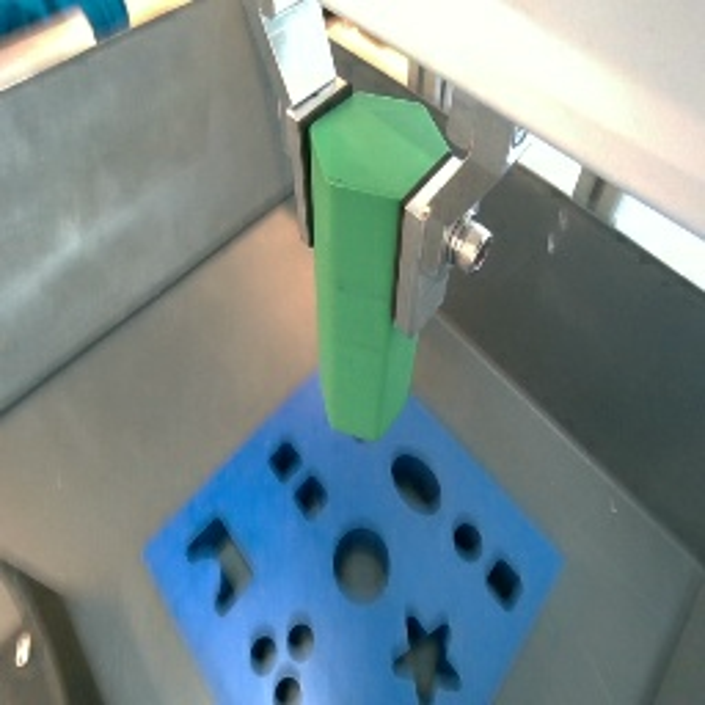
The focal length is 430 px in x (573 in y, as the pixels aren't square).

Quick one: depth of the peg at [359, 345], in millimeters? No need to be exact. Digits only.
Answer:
147
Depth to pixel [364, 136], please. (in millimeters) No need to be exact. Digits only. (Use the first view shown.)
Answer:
124
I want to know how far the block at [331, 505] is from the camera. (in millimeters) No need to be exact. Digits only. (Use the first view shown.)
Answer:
333
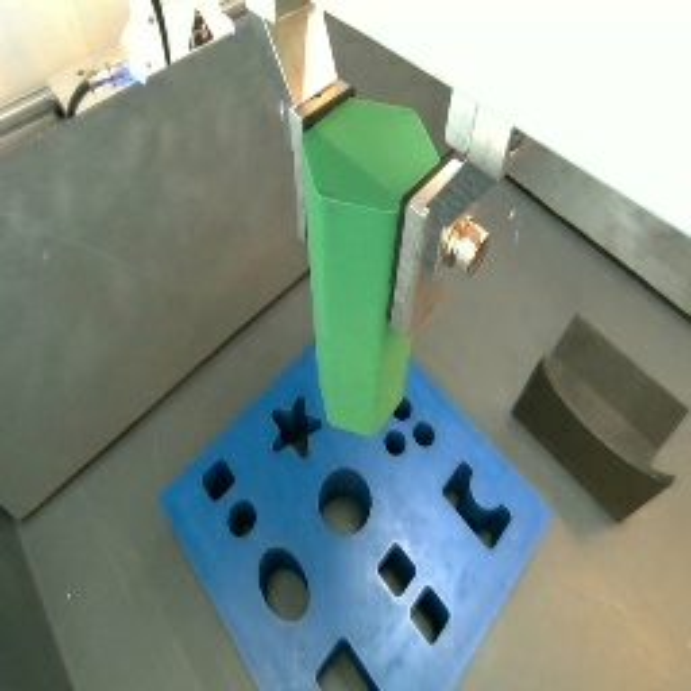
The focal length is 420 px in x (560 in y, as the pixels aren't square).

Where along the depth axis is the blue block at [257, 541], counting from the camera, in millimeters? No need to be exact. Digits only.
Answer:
318
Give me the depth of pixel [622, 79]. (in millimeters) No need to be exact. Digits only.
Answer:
62
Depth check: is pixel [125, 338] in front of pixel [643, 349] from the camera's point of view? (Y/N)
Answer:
Y
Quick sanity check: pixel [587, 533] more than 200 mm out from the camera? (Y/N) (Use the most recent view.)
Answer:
Y
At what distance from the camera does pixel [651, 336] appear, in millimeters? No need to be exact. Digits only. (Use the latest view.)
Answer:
471
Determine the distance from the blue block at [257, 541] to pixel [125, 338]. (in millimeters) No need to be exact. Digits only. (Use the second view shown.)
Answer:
172
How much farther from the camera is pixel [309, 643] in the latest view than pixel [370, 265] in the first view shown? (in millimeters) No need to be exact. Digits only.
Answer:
163
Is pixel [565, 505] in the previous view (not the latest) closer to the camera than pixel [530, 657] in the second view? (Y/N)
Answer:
N
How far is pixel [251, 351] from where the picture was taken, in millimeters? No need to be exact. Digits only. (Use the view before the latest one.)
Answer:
455
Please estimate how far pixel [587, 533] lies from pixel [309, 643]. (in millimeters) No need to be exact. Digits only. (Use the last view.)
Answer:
257
